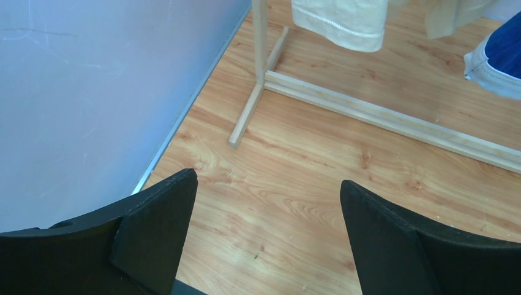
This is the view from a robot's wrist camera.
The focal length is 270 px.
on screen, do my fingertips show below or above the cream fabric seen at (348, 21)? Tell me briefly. In the photo, the fingertips are below the cream fabric seen at (348, 21).
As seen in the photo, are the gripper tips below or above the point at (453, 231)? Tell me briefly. The gripper tips appear above the point at (453, 231) in the photo.
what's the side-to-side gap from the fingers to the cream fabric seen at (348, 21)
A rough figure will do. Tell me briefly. Approximately 67 millimetres to the right.
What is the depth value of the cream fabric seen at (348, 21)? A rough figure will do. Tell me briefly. It's about 220 millimetres away.
